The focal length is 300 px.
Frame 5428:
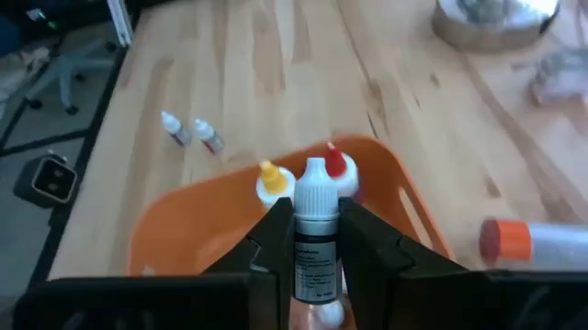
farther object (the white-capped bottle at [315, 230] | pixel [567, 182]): pixel [567, 182]
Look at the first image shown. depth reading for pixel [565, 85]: 26.4 centimeters
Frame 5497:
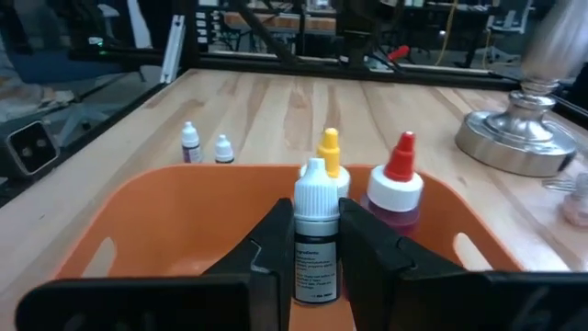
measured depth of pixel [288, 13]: 152.0 centimeters
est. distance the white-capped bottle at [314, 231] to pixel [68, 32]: 79.7 centimeters
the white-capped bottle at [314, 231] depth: 9.5 centimeters
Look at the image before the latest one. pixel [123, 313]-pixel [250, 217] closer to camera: pixel [123, 313]
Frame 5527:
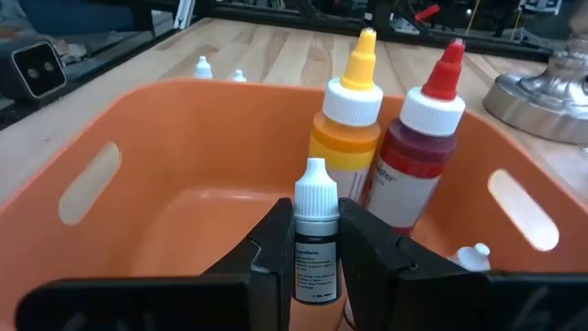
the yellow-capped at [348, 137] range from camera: 14.1 centimeters
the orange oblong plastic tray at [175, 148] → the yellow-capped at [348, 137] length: 10.9 centimeters
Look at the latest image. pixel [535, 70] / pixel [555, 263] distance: 59.4 centimeters
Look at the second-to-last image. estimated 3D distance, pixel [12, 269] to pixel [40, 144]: 13.6 centimeters
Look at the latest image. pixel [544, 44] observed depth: 62.9 centimeters
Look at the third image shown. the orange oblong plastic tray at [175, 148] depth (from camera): 18.6 centimeters
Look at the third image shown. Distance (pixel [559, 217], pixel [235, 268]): 13.7 centimeters
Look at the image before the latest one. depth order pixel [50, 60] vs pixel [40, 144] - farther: pixel [50, 60]
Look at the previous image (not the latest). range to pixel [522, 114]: 36.3 centimeters
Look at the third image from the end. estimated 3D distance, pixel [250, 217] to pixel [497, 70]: 31.3 centimeters
